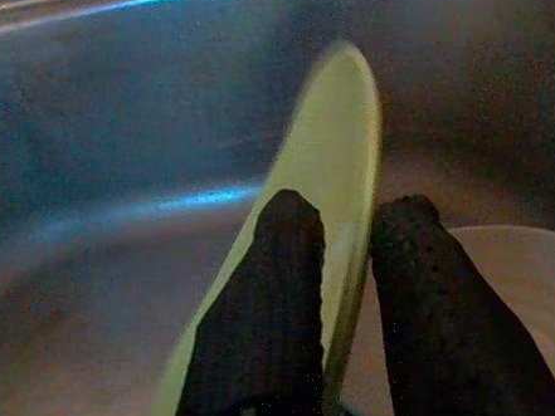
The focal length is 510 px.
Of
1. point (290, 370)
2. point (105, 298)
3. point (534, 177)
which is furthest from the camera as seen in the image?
point (105, 298)

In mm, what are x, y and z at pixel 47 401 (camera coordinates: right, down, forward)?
(-136, 115, 317)

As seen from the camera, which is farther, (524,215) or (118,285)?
(118,285)

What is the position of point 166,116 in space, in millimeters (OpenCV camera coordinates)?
(-78, -66, 361)

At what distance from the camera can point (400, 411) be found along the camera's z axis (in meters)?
0.072

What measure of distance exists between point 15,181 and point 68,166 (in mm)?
37

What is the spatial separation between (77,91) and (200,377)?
32.2 cm

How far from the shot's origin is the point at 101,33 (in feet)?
1.057

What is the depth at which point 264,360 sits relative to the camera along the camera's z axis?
0.062m

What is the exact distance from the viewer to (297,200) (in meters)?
0.093

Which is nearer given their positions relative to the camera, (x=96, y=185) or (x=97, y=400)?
(x=97, y=400)

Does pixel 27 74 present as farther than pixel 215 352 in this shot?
Yes

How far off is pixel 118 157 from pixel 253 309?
335mm

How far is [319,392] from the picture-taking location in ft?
0.218

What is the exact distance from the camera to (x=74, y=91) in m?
0.344

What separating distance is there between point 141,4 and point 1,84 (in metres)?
0.107

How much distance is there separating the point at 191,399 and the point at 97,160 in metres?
0.343

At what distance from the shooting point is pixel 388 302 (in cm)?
8.0

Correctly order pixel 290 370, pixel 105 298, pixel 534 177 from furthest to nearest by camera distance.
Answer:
pixel 105 298 → pixel 534 177 → pixel 290 370

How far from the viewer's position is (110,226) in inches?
15.81

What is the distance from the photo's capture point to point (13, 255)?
389mm

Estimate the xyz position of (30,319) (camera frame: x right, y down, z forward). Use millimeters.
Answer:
(-170, 77, 366)
